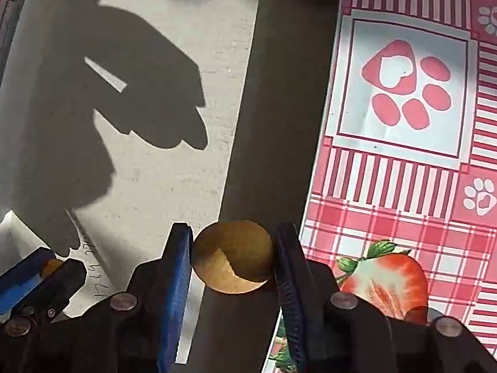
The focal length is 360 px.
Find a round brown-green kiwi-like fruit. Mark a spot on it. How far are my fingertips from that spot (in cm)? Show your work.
Where the fingertips would meet: at (233, 243), depth ≈ 12.9 cm
Round brown-green kiwi-like fruit: at (232, 255), depth ≈ 10.9 cm
Ahead = object depth - fingertip depth = 10.9 - 12.9 = -2.0 cm
Right of the fingertips ≈ -0.1 cm
Down from the fingertips ≈ -0.2 cm
Total distance = sqrt(ahead^2 + right^2 + down^2) = sqrt((-2.0)^2 + (-0.1)^2 + (-0.2)^2) = 2.0 cm
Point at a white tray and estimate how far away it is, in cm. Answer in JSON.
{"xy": [164, 78], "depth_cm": 20.0}
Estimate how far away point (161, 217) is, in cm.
19.4
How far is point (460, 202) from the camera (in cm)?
14.9
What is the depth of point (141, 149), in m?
0.201
